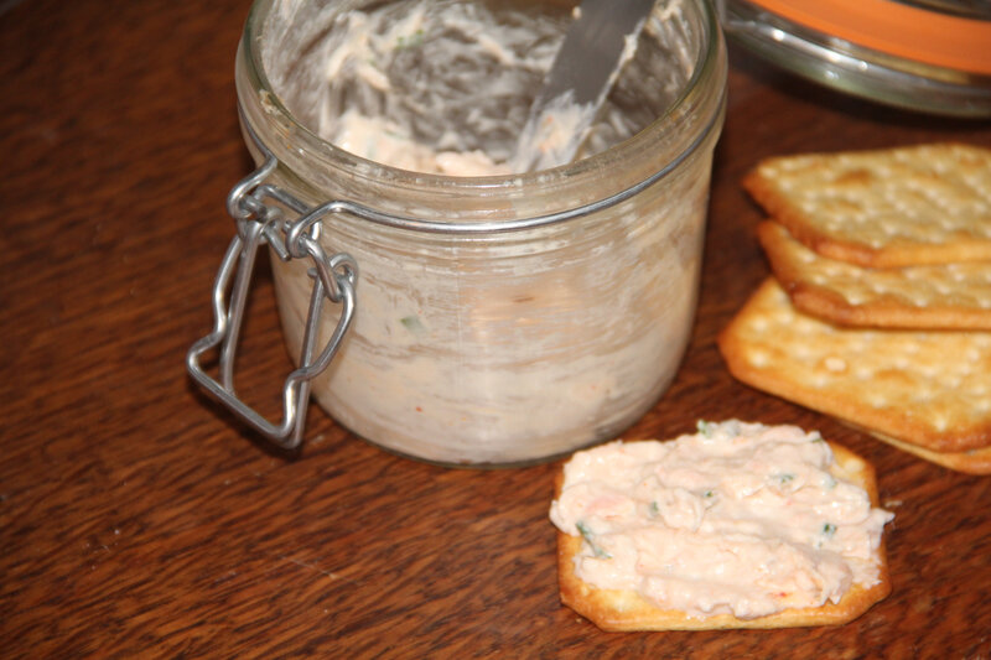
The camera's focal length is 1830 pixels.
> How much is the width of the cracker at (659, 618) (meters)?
Roughly 0.043 meters.
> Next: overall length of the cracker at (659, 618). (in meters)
0.063 meters.
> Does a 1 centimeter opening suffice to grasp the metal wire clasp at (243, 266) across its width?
no
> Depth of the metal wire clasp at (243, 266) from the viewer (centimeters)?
I'd estimate 35.7 centimeters.
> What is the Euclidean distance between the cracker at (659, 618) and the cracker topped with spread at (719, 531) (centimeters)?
It's about 2.2 centimeters.
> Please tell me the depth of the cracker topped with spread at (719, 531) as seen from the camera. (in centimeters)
Its depth is about 36.1 centimeters.
